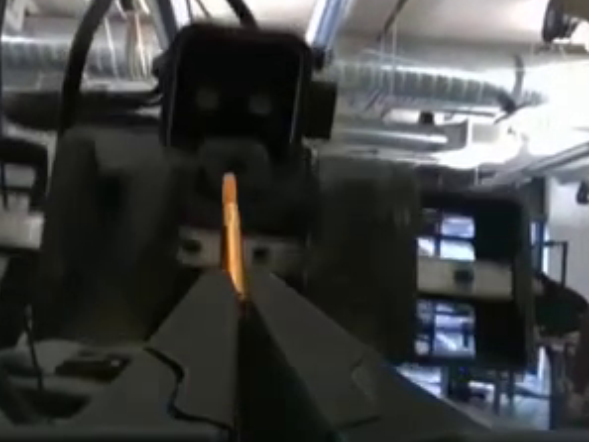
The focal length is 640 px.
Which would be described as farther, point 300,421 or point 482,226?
point 482,226

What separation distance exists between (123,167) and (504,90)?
4714 millimetres

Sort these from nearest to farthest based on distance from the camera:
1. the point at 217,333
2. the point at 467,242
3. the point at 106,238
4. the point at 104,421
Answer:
the point at 104,421, the point at 217,333, the point at 106,238, the point at 467,242

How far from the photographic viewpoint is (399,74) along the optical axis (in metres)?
4.34

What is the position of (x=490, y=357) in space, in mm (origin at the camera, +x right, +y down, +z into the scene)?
(56, 40, 202)

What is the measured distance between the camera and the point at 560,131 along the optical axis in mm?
4973

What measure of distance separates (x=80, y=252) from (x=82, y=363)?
1.20 m

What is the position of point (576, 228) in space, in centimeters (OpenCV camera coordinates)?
(220.2, 5.2, 558.0)

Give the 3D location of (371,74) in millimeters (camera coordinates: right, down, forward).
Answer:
(483, -959, 4290)

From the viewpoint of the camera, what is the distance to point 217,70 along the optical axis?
0.21 m

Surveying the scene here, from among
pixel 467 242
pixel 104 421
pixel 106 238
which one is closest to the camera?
pixel 104 421

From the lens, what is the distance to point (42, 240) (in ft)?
0.53

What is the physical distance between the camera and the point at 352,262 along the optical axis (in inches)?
7.14

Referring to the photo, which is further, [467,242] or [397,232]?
[467,242]

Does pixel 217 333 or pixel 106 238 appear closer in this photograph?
pixel 217 333

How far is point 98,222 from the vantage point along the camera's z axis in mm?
168

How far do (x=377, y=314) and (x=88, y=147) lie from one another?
9.0cm

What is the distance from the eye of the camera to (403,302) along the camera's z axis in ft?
0.59

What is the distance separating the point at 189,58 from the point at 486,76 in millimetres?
4578

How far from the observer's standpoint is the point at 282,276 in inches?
7.32

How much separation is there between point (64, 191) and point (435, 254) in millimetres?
111

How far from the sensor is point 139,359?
0.07 metres

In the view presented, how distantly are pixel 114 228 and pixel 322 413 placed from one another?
0.12 meters
